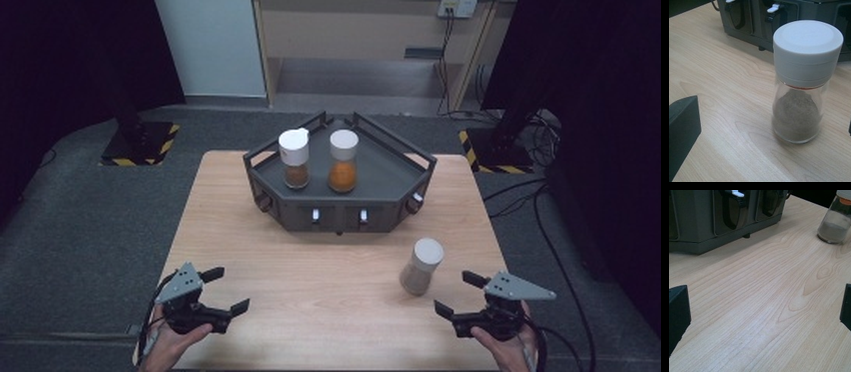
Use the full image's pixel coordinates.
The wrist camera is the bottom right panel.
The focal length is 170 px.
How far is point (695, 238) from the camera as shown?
26.4 centimetres

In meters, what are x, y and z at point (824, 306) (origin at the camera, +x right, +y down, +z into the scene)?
(0.093, 0.037, 0.246)

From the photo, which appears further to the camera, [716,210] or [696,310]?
[716,210]

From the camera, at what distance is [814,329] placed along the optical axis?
0.212 m

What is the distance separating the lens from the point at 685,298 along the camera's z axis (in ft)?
0.283

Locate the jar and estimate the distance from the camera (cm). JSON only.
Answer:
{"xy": [840, 216], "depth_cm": 35.5}

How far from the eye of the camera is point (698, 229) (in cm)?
25.4

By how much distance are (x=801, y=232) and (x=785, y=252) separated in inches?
4.59

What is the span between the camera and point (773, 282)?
26.7cm

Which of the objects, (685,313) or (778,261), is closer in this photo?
(685,313)

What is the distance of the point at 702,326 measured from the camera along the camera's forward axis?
7.44 inches

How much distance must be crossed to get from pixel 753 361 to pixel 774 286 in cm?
12.2

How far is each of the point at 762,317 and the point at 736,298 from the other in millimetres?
45

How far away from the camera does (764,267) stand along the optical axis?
29.1cm

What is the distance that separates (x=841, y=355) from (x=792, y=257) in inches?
7.51

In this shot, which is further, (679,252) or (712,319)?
(679,252)

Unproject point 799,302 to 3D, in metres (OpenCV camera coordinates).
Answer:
(0.057, 0.031, 0.243)

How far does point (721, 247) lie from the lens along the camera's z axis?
0.319 meters
